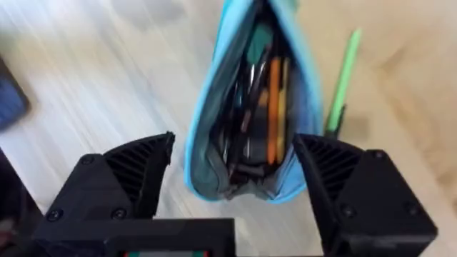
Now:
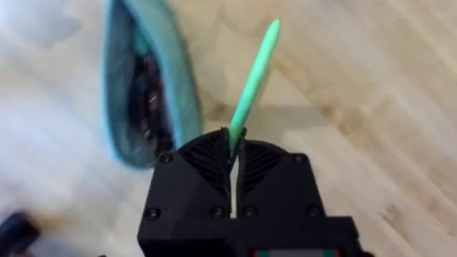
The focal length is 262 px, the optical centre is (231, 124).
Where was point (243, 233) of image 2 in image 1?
on the gripper
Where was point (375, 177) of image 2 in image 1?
out of view
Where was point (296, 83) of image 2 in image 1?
[413, 132]
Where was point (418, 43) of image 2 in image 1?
out of view
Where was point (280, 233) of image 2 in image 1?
on the gripper
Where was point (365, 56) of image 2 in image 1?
out of view
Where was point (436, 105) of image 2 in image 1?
out of view
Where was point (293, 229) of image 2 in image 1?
on the gripper
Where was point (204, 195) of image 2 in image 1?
on the gripper
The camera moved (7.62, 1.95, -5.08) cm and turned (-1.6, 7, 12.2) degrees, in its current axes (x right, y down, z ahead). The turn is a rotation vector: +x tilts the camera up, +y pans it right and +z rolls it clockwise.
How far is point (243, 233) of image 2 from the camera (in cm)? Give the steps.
In image 1: it moves with the camera, so can't triangulate
Depth by eye: about 10.0 cm
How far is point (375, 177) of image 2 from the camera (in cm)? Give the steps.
In image 1: out of view, so can't triangulate
Depth by eye: about 38.8 cm
